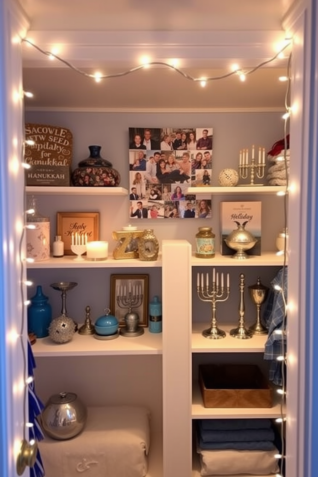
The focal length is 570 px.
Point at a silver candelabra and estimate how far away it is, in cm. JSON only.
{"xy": [213, 299], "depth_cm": 244.0}
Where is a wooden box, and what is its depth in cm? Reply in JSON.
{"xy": [234, 386], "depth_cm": 252.6}
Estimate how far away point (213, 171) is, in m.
2.583
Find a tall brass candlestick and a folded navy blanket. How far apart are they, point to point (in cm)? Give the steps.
Tall brass candlestick: at (241, 312), depth ≈ 244.8 cm
Folded navy blanket: at (237, 445), depth ≈ 231.8 cm
Gap in the image plane ≈ 52.2 cm
Depth gap = 244.8 - 231.8 = 13.0 cm
Total distance = √(gap in the image plane² + depth gap²) = √(52.2² + 13.0²) = 53.8 cm
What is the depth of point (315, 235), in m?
1.689
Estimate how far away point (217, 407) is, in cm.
231.5
